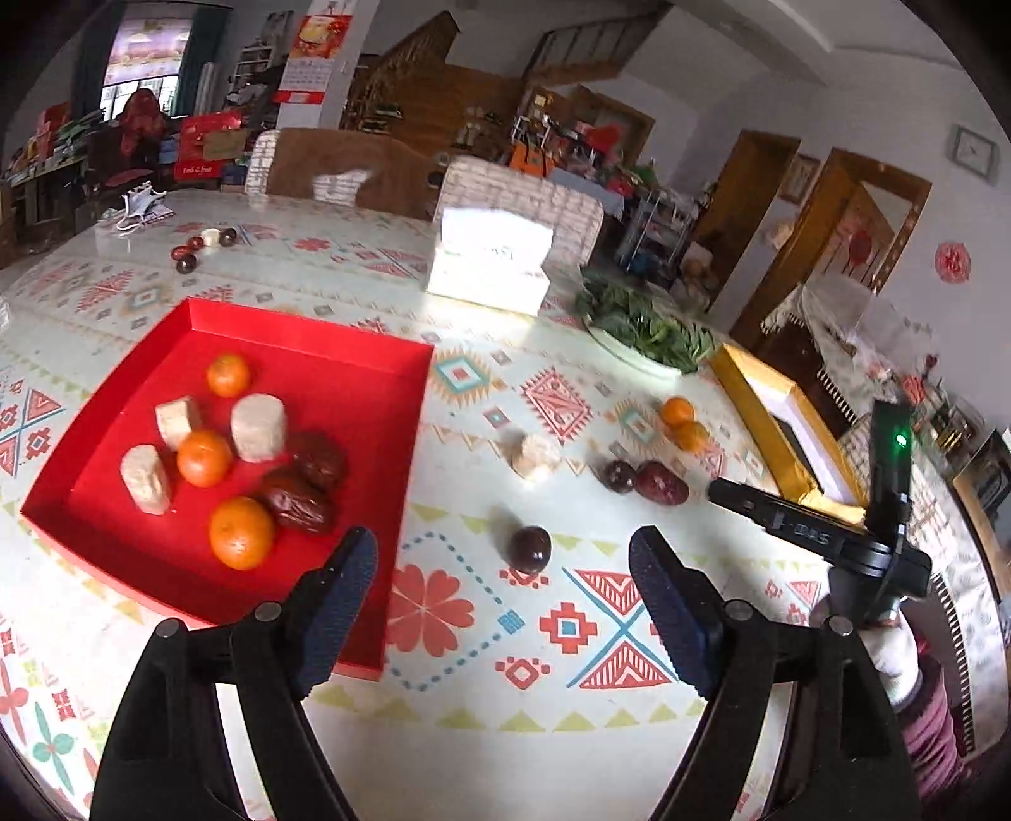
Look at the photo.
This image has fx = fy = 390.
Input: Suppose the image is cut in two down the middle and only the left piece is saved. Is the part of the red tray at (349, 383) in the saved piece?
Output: yes
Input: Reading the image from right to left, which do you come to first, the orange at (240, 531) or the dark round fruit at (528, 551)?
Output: the dark round fruit
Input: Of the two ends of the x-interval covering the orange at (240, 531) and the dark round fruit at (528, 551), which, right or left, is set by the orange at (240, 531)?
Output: left
